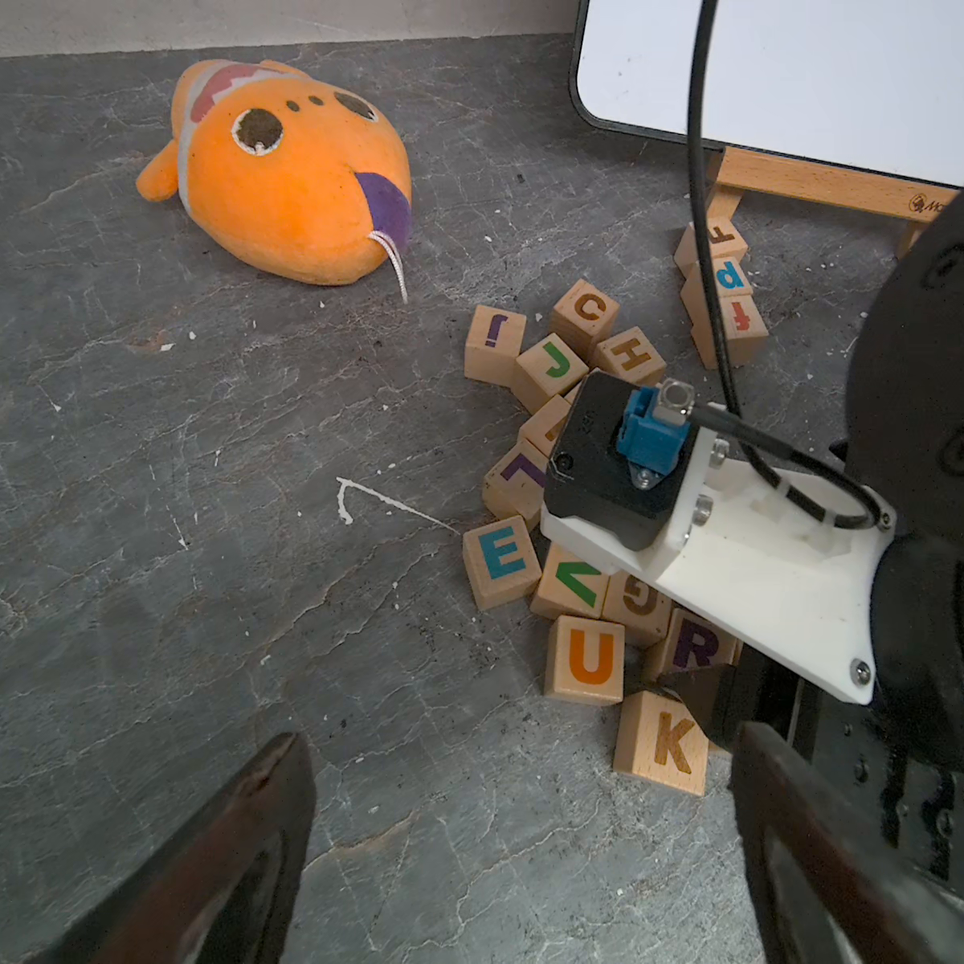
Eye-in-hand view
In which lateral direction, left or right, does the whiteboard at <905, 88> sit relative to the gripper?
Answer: right
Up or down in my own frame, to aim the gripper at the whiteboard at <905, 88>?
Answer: up
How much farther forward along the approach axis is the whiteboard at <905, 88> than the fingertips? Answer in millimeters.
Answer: ~335 millimeters
